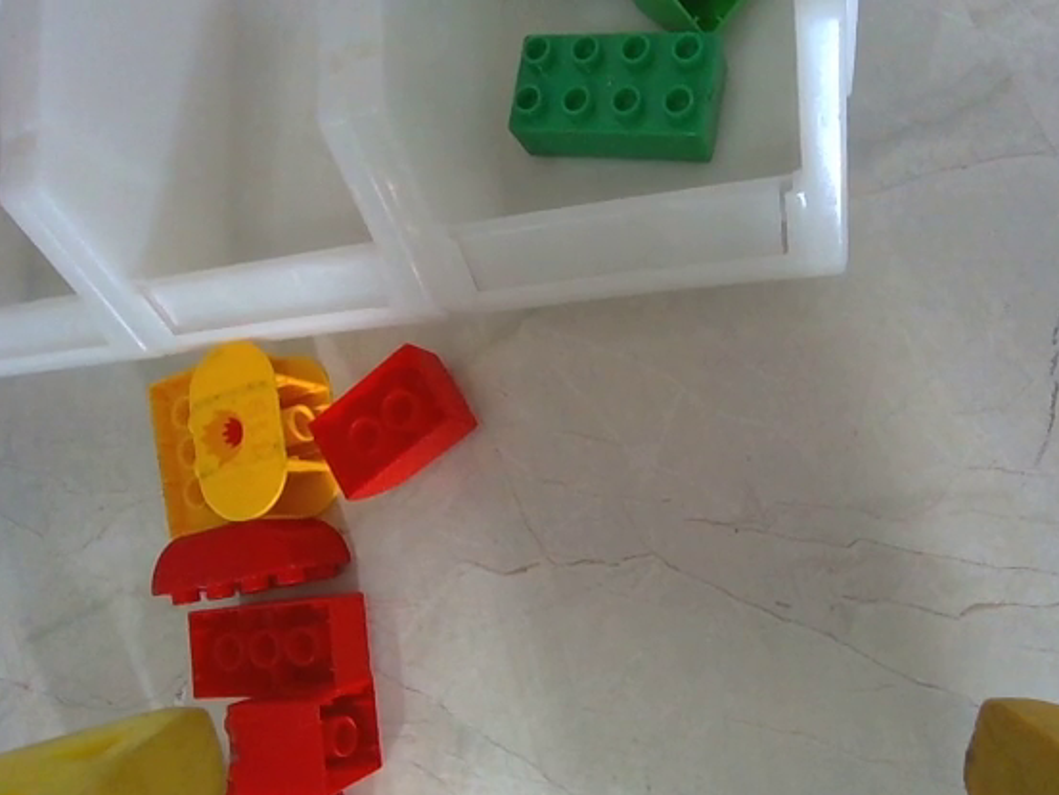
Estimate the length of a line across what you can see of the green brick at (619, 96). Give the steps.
Actual size ≈ 6.5 cm
Edge pixels: (514, 96), (721, 96)
Apparent size = 721 - 514 = 207 px
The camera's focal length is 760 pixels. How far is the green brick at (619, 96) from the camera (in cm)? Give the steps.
Depth = focal length * actual size / apparent size = 760 * 6.5 / 207 = 23.9 cm
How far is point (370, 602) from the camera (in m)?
0.274
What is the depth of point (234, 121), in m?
0.302
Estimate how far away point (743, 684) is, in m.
0.229
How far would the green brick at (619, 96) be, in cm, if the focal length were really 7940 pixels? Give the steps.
Depth = focal length * actual size / apparent size = 7940 * 6.5 / 207 = 249.3 cm
